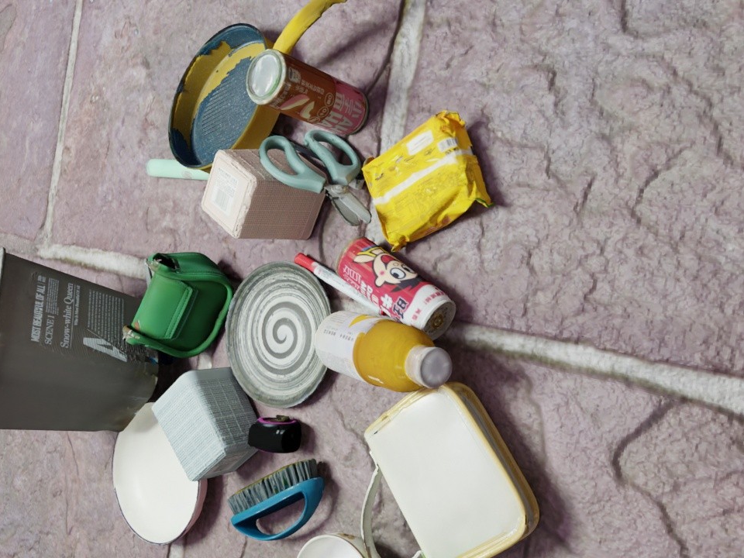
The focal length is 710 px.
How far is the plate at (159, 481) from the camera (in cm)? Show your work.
Edges: (119, 432), (187, 532)
Actual size ≈ 16.5 cm
Size in the image = √((187 − 119)² + (532 − 432)²) = 121 px
Distance from the camera = focal length × actual size / size in the image = 710 × 16.5 / 121 = 96.8 cm
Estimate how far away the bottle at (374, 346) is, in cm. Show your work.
Edges: (317, 330), (450, 375)
Actual size ≈ 14.1 cm
Size in the image = √((450 − 317)² + (375 − 330)²) = 140 px
Distance from the camera = focal length × actual size / size in the image = 710 × 14.1 / 140 = 71.5 cm
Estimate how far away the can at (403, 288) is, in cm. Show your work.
Edges: (342, 253), (447, 329)
Actual size ≈ 13.8 cm
Size in the image = √((447 − 342)² + (329 − 253)²) = 130 px
Distance from the camera = focal length × actual size / size in the image = 710 × 13.8 / 130 = 75.4 cm
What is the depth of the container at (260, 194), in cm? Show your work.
Edges: (202, 196), (325, 196)
Actual size ≈ 14.4 cm
Size in the image = 325 − 202 = 123 px
Distance from the camera = focal length × actual size / size in the image = 710 × 14.4 / 123 = 83.1 cm
